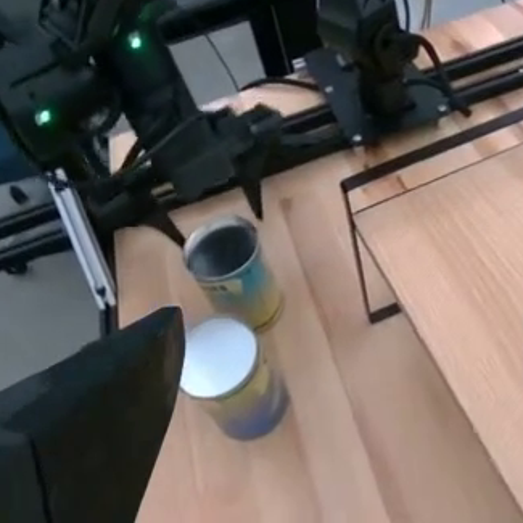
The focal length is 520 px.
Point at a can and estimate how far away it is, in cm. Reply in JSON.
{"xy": [230, 378], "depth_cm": 36.8}
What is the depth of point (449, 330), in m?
0.301
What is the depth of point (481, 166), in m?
0.377
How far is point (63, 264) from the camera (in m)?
1.817
